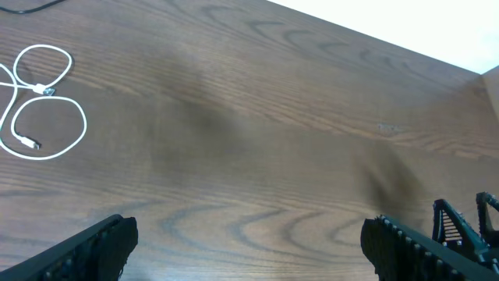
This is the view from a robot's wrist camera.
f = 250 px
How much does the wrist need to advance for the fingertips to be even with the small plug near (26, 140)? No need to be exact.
0.26 m

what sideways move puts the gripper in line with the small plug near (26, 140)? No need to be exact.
left 0.33 m

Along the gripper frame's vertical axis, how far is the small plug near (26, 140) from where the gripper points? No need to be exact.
down 0.09 m

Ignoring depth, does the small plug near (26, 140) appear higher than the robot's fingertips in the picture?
yes

